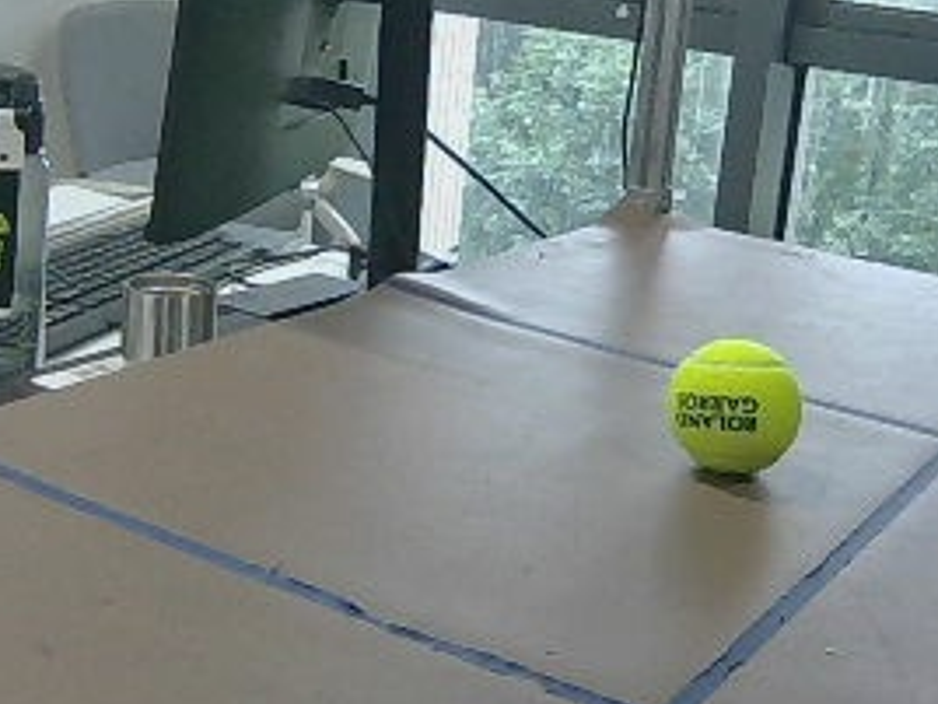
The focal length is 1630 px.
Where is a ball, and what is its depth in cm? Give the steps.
Location: (736, 390)
Edges: (735, 341), (735, 474)
Apparent size = 474 - 341 = 133 px
Actual size ≈ 6.6 cm
Depth = focal length * actual size / apparent size = 1630 * 6.6 / 133 = 80.9 cm
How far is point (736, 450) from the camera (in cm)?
80.3
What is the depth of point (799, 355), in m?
1.052
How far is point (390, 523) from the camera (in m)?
0.726
